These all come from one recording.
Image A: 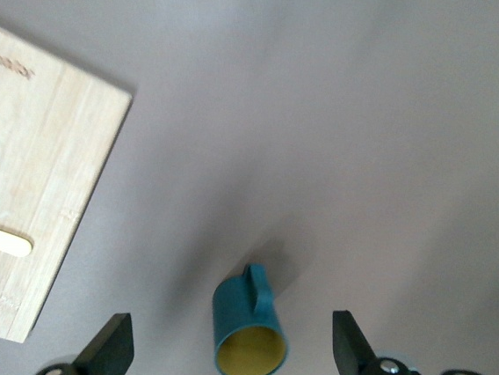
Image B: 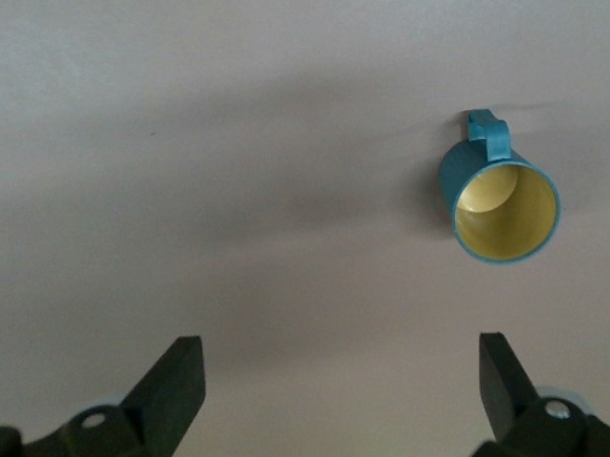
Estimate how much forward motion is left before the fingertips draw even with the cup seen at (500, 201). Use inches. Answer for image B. The cup seen at (500, 201) is 10.7 inches ahead.
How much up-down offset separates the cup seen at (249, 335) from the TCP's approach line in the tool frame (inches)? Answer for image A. 5.6 inches down in the tool frame.
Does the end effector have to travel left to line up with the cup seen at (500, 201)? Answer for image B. No.
